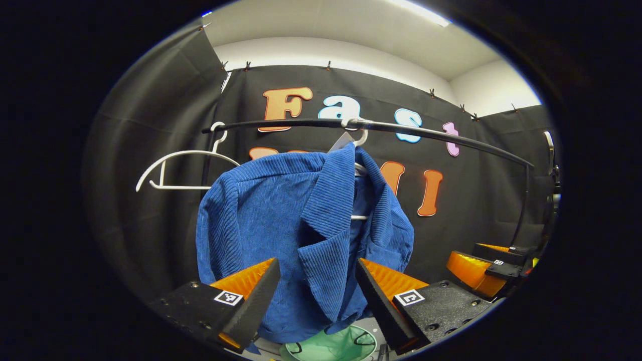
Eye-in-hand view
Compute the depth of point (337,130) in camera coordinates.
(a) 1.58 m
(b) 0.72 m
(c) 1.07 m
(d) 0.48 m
b
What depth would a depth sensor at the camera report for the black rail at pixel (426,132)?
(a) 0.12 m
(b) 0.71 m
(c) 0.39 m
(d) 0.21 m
d
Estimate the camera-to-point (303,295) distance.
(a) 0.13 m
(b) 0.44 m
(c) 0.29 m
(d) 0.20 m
d
